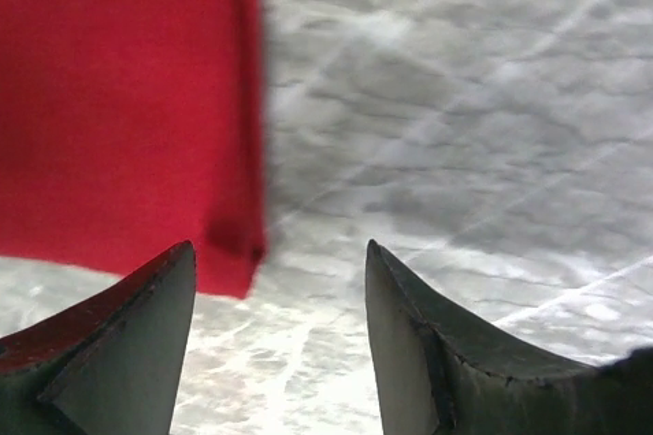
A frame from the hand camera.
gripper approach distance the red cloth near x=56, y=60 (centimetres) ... 3
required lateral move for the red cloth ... left
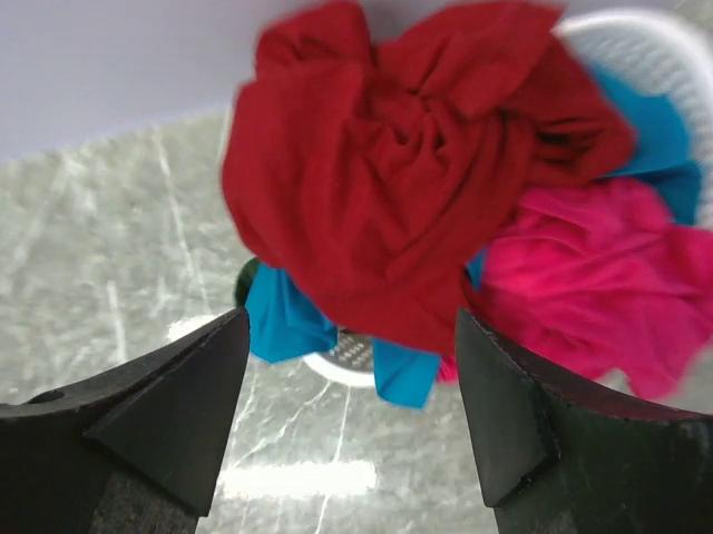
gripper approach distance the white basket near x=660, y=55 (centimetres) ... 25
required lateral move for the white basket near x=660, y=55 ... right
